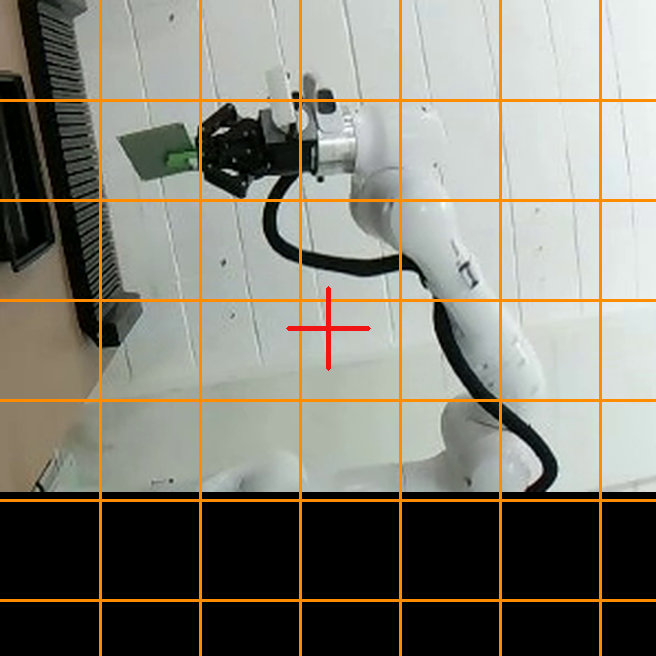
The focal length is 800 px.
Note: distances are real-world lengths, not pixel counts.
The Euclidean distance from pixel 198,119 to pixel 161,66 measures 0.17 m.
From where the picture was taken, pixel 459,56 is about 2.06 m away.
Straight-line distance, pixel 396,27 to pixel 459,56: 0.18 m.
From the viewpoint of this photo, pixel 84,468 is 2.17 m away.
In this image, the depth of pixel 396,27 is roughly 2.05 m.
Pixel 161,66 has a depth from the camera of 2.04 m.
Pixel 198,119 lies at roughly 2.07 m from the camera.
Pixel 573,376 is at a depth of 2.18 m.
